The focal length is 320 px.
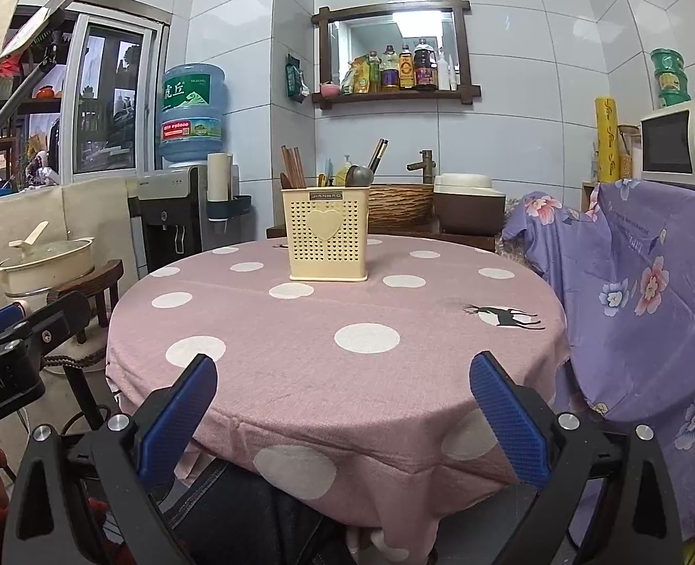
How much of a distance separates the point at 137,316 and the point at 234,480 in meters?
0.28

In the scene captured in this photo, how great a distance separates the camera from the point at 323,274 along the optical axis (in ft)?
1.76

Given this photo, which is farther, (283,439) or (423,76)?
(423,76)

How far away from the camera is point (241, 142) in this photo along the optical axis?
113.4 centimetres

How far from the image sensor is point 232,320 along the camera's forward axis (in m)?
0.39

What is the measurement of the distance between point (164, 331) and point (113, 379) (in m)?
0.10

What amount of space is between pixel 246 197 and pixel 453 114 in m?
0.96

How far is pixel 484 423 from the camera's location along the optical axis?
0.799 ft

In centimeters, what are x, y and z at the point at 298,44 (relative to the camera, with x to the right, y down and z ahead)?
(-22.2, -108.6, 114.0)

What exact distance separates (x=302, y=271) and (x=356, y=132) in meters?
1.08

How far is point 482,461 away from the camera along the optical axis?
0.857 feet

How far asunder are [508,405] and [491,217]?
90.6 centimetres

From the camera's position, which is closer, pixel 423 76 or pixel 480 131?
pixel 423 76

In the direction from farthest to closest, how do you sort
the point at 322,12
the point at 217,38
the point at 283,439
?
1. the point at 322,12
2. the point at 217,38
3. the point at 283,439

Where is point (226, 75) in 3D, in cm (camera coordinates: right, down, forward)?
(-51.2, -86.9, 105.9)

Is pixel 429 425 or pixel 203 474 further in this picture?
pixel 203 474

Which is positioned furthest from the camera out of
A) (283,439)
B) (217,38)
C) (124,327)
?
(217,38)

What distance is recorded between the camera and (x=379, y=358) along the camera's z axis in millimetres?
306

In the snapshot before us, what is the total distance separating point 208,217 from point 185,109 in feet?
1.38

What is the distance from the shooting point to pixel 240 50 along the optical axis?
3.296 ft

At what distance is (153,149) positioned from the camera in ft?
3.59

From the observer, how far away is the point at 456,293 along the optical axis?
470 mm

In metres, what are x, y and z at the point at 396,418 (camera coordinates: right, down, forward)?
(0.037, 0.103, 0.222)
